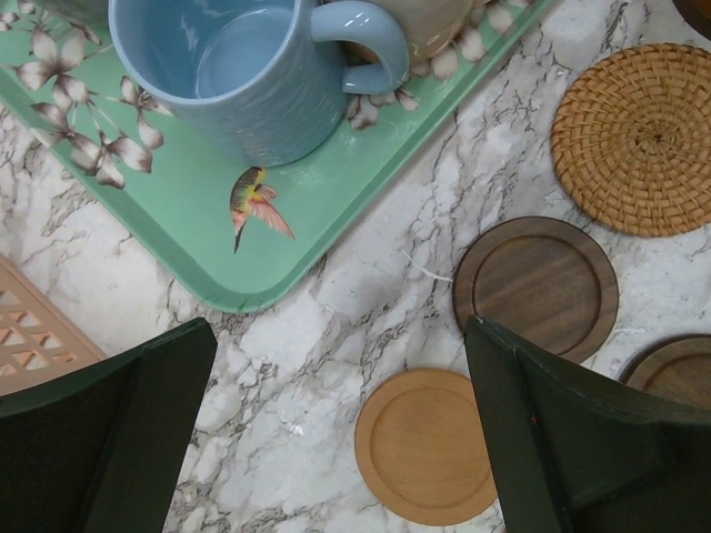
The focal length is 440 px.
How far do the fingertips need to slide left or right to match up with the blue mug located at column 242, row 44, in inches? It comes to 2.6 inches to the left.
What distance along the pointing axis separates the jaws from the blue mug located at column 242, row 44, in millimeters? 204 millimeters in the pointing direction.
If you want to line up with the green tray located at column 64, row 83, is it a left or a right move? The green tray located at column 64, row 83? left.
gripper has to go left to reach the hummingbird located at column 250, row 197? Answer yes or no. yes
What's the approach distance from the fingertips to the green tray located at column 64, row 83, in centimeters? About 21.0 centimeters.
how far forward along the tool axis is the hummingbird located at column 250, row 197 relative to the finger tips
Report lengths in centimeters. The hummingbird located at column 250, row 197: 13.0 centimeters.
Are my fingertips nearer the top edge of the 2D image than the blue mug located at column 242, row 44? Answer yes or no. No.
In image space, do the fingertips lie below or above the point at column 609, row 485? In the camera image, the fingertips are above the point at column 609, row 485.
